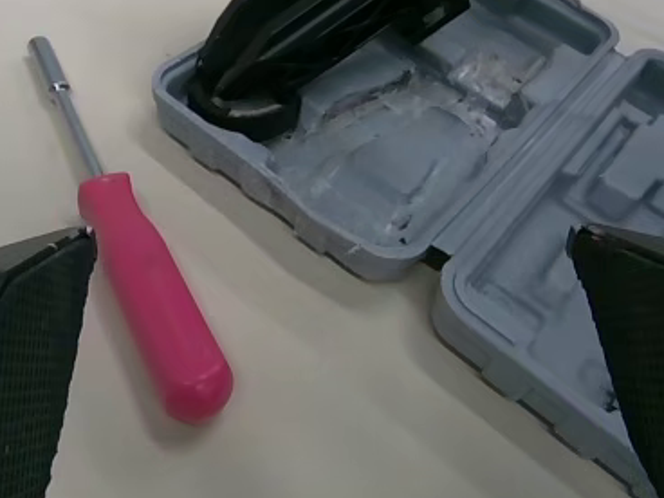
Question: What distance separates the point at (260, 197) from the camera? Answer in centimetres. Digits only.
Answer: 24.6

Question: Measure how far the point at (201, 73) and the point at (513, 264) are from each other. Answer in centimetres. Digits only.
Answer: 13.0

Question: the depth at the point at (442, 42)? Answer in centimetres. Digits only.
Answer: 32.5

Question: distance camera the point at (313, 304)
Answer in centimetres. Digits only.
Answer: 23.5

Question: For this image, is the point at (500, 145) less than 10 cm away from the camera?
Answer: No.

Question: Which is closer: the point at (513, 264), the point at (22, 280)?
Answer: point at (22, 280)

